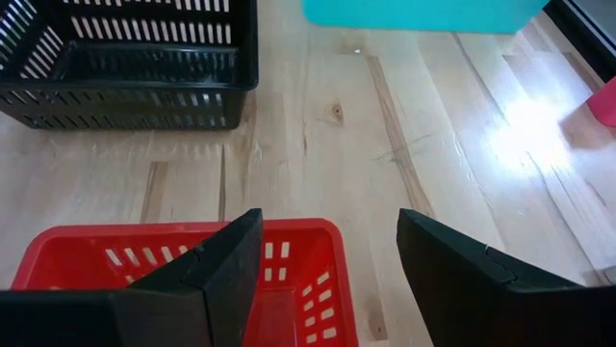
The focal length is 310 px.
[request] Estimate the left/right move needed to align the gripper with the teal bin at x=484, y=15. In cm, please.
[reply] right by 16.6 cm
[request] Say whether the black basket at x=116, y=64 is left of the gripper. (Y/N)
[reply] Y
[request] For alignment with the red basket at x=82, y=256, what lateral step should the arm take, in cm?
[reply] left by 9.8 cm
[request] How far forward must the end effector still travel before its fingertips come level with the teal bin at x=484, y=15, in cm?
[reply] about 24.5 cm
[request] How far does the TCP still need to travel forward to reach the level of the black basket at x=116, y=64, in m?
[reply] about 0.154 m
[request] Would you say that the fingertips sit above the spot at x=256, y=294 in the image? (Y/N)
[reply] Y
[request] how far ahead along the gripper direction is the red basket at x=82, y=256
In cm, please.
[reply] about 0.6 cm
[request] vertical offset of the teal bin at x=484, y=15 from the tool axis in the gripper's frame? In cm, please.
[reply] up by 9.2 cm
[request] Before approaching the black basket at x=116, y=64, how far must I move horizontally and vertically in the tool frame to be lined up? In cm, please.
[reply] left by 15.5 cm / up by 5.0 cm
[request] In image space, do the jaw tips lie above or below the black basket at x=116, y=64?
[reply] below
